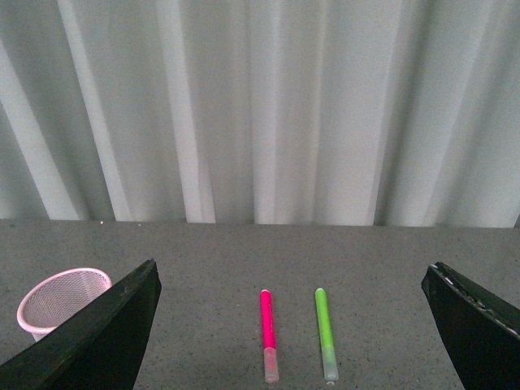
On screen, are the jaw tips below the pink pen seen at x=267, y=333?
No.
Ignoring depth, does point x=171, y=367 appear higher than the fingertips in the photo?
No.
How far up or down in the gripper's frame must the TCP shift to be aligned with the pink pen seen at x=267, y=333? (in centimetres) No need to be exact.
Shift 29cm down.
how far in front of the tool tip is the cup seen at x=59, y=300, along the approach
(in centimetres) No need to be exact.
Close to 18cm.
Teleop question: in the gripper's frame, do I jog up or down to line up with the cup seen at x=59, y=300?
Move down.
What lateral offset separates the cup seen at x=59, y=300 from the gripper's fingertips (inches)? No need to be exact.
Just about 9in left.
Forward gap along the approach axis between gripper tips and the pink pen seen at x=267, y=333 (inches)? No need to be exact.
8in from the fingertips.
